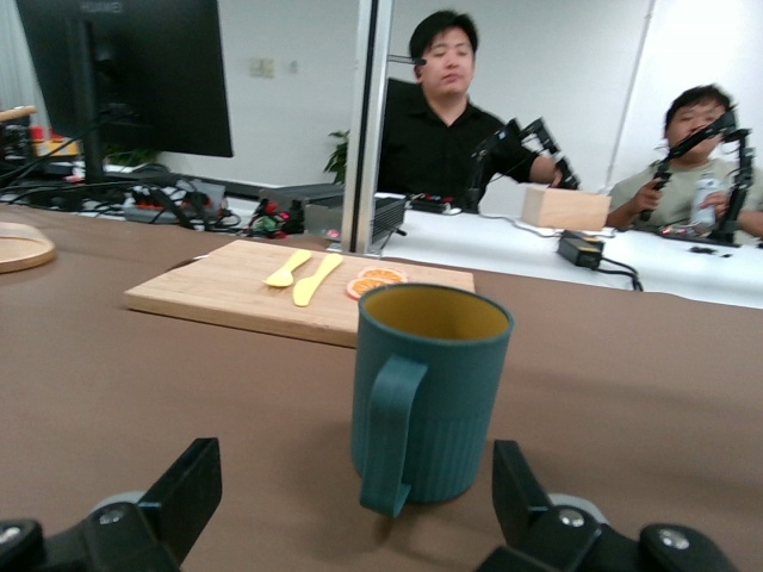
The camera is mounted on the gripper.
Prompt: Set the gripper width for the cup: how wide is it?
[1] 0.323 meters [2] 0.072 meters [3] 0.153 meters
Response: 2

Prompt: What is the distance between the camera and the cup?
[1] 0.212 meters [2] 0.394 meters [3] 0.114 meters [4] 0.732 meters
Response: 1

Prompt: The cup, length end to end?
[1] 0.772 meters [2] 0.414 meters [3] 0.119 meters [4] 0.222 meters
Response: 3

